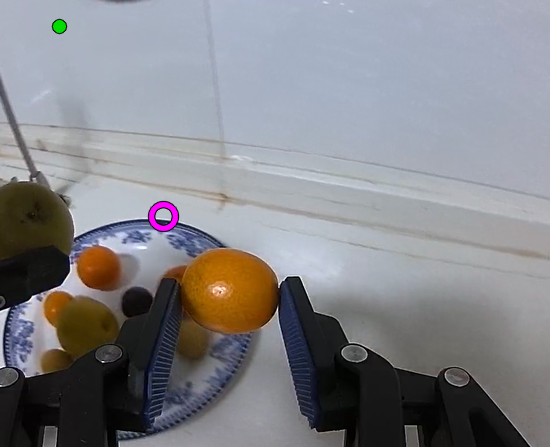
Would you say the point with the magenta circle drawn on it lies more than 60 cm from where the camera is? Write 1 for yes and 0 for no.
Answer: 0
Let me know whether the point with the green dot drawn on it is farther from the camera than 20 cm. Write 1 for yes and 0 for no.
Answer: 1
